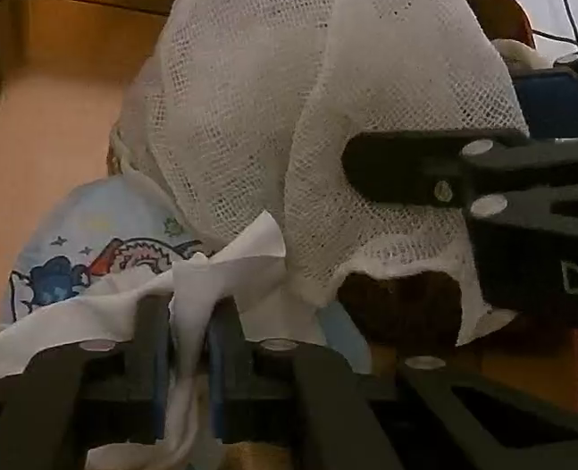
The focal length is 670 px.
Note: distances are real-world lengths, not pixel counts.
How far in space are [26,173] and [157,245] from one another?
0.056 metres

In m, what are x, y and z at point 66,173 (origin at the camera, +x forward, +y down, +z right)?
(0.208, -0.019, -0.072)

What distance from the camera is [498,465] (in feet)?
0.226

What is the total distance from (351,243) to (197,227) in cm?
4.2

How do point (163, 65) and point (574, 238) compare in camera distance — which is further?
point (163, 65)

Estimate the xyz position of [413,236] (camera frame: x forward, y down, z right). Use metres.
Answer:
(0.169, 0.001, 0.032)

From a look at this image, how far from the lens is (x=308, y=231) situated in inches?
6.75

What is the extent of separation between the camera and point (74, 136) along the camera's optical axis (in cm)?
21.3

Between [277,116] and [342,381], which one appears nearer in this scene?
[342,381]

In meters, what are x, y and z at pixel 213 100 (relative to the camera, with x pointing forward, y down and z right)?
(0.170, -0.035, -0.019)

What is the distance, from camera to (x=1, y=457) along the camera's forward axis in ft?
0.221

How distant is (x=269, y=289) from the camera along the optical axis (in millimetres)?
155

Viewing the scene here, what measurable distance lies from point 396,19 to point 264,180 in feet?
0.177

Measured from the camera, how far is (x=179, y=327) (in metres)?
0.133

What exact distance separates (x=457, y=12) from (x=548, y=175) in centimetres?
7.2

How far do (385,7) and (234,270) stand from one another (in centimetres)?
7.7

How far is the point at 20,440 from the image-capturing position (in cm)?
7.1

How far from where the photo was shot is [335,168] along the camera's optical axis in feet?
0.557

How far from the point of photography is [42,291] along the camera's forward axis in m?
0.177

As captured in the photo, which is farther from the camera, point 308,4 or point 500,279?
point 308,4
